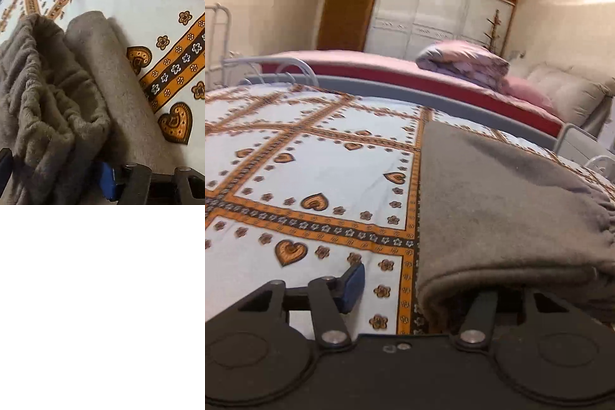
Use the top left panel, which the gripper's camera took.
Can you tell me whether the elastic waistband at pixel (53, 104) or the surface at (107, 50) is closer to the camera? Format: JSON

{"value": "elastic waistband at pixel (53, 104)"}

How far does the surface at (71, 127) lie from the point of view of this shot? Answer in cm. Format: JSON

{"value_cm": 13.0}

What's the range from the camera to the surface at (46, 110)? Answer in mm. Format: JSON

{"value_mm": 132}

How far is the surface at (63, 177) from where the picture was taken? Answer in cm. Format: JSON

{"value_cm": 12.7}

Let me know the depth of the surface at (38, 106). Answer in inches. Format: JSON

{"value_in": 5.0}

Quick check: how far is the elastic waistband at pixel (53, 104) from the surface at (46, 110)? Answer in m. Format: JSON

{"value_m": 0.005}

